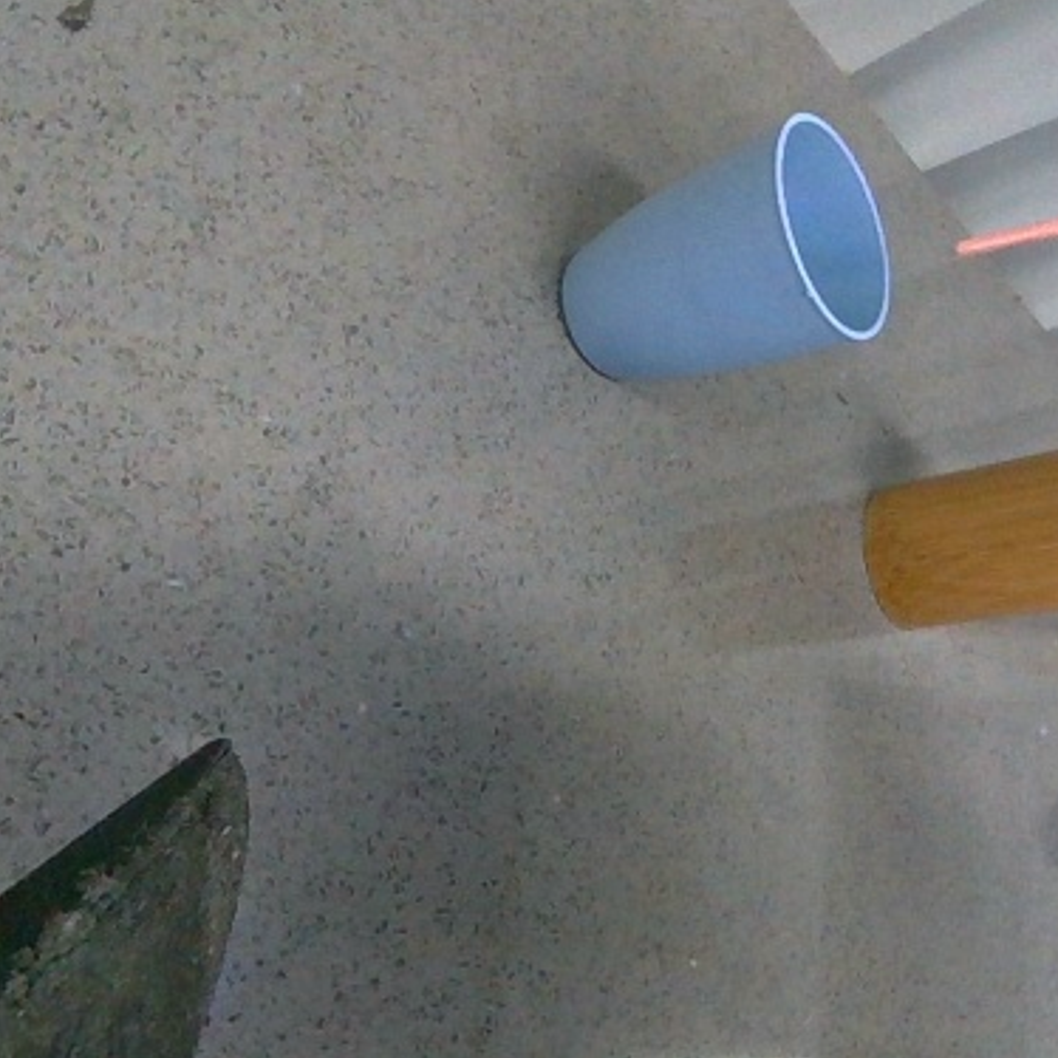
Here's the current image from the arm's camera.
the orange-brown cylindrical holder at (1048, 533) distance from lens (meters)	0.53
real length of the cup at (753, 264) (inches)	5
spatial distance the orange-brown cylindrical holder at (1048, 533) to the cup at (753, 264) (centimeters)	25
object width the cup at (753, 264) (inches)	3
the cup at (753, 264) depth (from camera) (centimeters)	36
